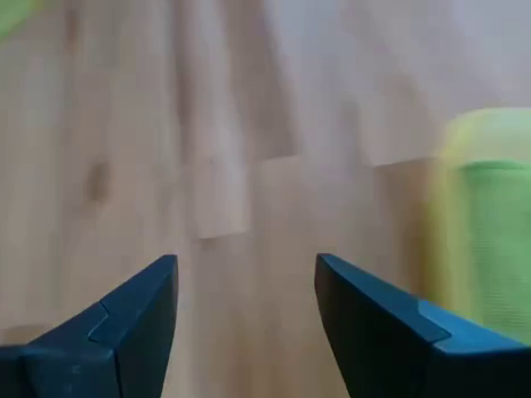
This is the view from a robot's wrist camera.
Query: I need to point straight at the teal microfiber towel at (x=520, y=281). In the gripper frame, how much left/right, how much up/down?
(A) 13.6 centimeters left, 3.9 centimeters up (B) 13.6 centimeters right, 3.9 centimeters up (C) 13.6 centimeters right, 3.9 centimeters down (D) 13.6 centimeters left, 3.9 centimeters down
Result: (C) 13.6 centimeters right, 3.9 centimeters down
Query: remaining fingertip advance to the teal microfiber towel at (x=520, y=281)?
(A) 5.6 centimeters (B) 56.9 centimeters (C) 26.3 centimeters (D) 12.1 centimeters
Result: (A) 5.6 centimeters
